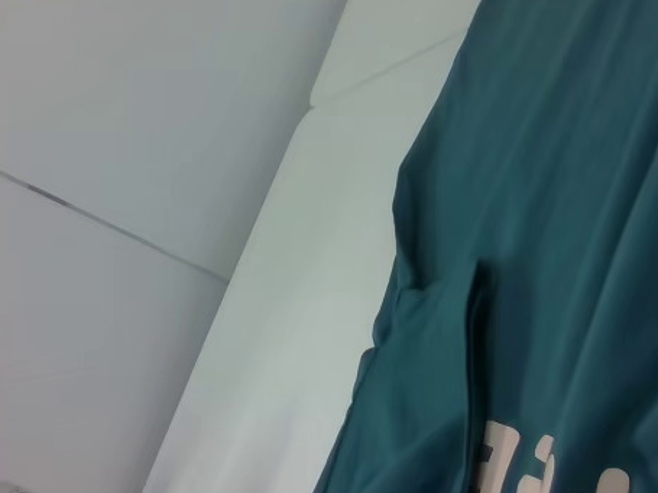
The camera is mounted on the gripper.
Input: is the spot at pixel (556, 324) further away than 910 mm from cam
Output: No.
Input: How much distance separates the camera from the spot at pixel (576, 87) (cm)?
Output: I'd say 50.7 cm.
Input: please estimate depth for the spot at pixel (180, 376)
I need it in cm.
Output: It's about 96.8 cm away.
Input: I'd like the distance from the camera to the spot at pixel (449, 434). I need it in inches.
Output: 17.7 in from the camera.
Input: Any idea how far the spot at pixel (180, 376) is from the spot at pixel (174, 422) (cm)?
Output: Just about 7.0 cm.
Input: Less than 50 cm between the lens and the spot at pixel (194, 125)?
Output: No.
